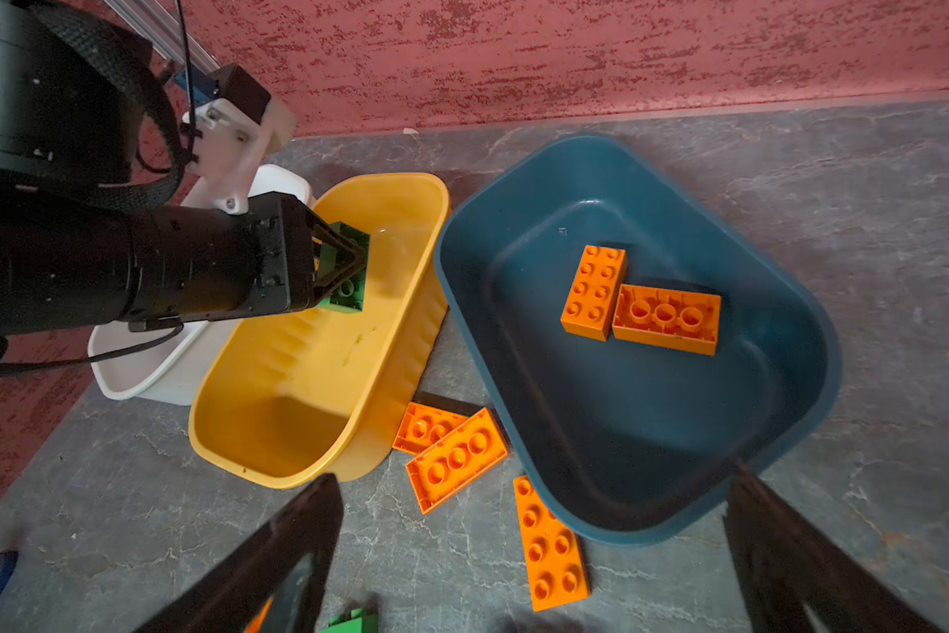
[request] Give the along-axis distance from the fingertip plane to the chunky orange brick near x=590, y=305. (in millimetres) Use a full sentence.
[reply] Counting only the direction the gripper points, the chunky orange brick near x=590, y=305 is ahead of the jaw tips by 178 millimetres.
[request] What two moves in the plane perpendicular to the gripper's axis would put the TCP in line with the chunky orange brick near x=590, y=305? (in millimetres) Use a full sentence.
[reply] To line the gripper up with the chunky orange brick near x=590, y=305 in its own frame, it should move 47 millimetres right and 56 millimetres down.
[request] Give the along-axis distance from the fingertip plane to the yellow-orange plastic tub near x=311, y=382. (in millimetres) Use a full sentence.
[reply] Counting only the direction the gripper points, the yellow-orange plastic tub near x=311, y=382 is ahead of the jaw tips by 215 millimetres.
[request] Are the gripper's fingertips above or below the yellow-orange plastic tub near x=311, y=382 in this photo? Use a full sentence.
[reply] In the photo, the gripper's fingertips are below the yellow-orange plastic tub near x=311, y=382.
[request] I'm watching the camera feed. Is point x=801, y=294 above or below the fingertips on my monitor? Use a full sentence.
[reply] In the picture, point x=801, y=294 is above the fingertips.
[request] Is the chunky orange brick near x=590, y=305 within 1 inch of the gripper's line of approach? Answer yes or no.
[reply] No
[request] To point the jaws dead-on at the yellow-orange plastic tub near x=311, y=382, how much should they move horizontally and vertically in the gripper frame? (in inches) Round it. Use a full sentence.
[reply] The alignment correction needed for the yellow-orange plastic tub near x=311, y=382 in the gripper frame is 8 inches left and 6 inches down.
